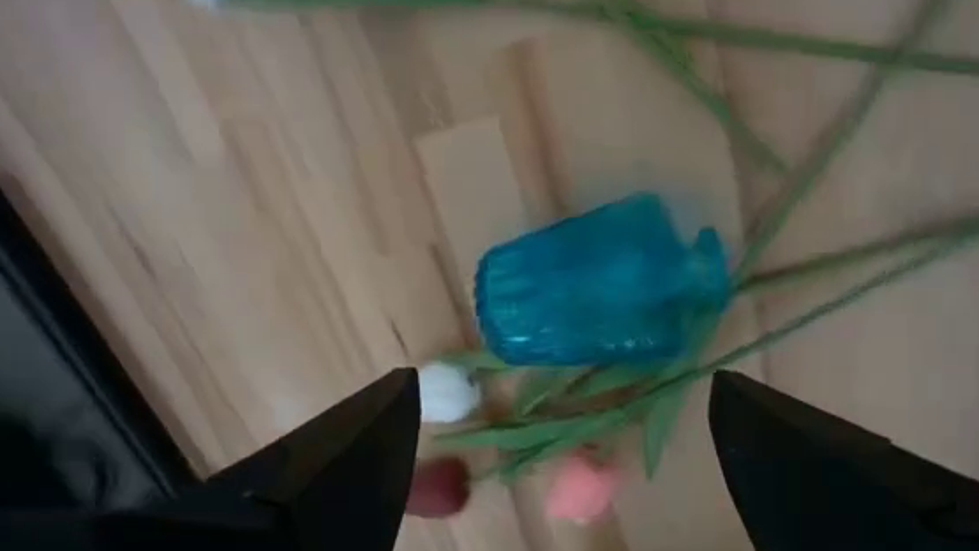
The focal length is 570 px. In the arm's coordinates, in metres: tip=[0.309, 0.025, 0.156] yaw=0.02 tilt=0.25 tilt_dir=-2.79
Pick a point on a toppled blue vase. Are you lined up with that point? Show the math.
Toppled blue vase: pixel (598, 279)
Where the gripper would land: (631, 197)
Gap right in the image ≈ -0.009 m
Gap up in the image ≈ -0.026 m
Image right, in the arm's axes = (cos(yaw), sin(yaw)) = (cos(0.02), sin(0.02)) = (1.000, 0.020)
Image up, in the arm's axes = (-sin(yaw), cos(yaw)) = (-0.020, 1.000)
Move = gap right × image right + gap up × image up = -0.009 × (1.000, 0.020) + (-0.026) × (-0.020, 1.000) = (-0.008, -0.026) m
Target = tip + move = (0.309, 0.025) + (-0.008, -0.026) = (0.301, -0.001) m
Distance to move = √((-0.008)² + (-0.026)²) = 0.027 m
Lined up (within 0.02 m)? 0.027 ≥ 0.02, so no
